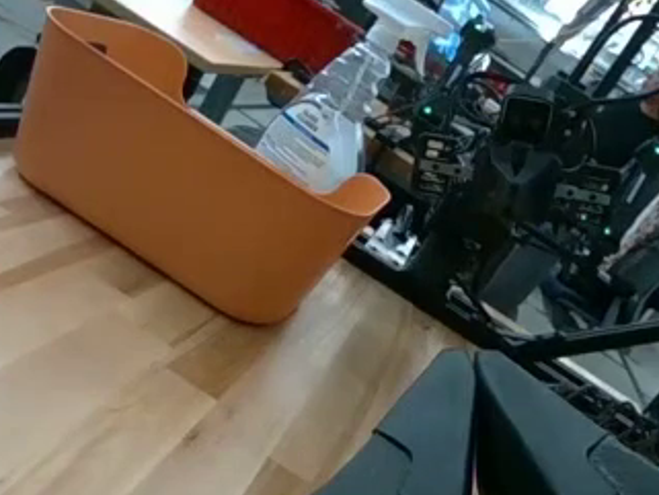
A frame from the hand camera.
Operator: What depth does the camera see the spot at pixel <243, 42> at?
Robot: 201.2 cm
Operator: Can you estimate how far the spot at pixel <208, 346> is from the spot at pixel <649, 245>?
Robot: 303.0 cm
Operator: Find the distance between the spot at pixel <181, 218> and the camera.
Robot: 49.1 cm
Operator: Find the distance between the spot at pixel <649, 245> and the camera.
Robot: 302.5 cm
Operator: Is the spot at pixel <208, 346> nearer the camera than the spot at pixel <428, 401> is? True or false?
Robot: False
